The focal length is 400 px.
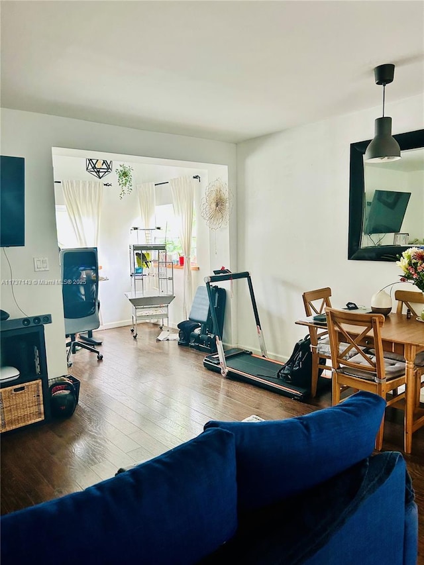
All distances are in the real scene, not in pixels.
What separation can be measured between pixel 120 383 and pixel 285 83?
3.08 metres

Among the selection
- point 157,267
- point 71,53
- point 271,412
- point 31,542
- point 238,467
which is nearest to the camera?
point 31,542

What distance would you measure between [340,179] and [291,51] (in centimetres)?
170

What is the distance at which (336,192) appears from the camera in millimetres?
3791

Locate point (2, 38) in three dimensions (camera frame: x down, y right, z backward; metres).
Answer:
(-1.26, -1.08, -2.04)

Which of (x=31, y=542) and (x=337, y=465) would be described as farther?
(x=337, y=465)

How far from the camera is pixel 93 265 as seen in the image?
15.4ft

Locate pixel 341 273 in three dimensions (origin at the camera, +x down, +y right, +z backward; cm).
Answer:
(-8, 124, -381)

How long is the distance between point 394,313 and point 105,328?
14.6ft

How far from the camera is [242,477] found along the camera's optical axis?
997 millimetres

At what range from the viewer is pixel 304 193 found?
407 centimetres

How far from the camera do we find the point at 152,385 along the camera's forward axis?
3920mm

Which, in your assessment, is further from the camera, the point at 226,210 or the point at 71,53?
the point at 226,210

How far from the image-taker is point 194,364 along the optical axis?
14.9 feet

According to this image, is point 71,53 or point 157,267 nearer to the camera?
point 71,53

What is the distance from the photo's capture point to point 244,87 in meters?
2.83

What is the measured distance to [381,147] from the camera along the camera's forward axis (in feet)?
8.87

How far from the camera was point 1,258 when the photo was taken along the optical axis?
3219 millimetres

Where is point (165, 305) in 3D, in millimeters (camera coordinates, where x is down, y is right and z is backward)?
(351, -696, -5992)

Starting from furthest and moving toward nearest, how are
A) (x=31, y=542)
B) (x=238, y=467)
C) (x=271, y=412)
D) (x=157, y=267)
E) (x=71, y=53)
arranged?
1. (x=157, y=267)
2. (x=271, y=412)
3. (x=71, y=53)
4. (x=238, y=467)
5. (x=31, y=542)

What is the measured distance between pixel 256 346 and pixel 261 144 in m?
2.36

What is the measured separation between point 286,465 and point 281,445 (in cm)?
5

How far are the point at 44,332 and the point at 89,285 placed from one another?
1.49m
